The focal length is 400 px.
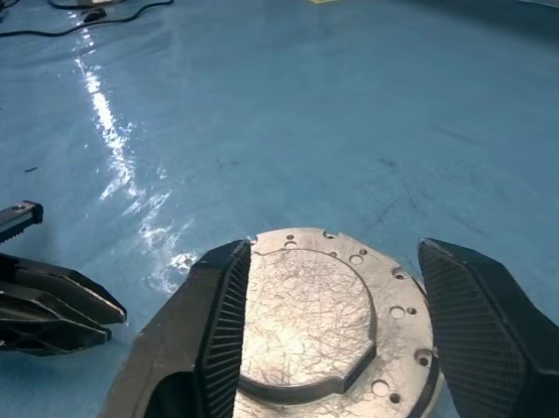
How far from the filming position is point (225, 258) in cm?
8.8

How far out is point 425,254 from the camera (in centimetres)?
10.3

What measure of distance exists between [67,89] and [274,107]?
9.44 inches

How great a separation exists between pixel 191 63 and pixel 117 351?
36.2cm

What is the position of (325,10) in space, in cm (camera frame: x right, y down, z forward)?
(6.9, -29.5, 58.4)

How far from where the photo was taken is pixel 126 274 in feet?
0.72

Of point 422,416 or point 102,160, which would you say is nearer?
point 422,416

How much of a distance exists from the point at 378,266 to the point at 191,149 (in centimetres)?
20.4

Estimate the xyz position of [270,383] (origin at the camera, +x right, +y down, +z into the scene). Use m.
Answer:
(-0.002, 0.053, 0.119)

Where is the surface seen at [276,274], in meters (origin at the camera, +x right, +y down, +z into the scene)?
(-0.001, 0.025, 0.150)

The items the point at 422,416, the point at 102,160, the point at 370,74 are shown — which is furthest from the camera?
the point at 370,74

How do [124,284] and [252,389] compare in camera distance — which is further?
[124,284]

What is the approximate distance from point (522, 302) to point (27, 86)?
1.717 feet

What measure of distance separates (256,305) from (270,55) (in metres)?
0.38

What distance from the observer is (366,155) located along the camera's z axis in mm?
288

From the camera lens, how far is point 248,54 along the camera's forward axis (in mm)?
466

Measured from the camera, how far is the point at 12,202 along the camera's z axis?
0.28m

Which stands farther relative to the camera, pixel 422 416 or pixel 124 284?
pixel 124 284

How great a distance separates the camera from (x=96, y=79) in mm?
446

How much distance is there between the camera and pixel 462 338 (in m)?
0.08

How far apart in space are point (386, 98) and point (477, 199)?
0.15 m

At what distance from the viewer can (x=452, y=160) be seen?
0.901 feet

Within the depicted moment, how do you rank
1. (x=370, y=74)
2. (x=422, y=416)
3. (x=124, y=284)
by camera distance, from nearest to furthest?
(x=422, y=416) → (x=124, y=284) → (x=370, y=74)
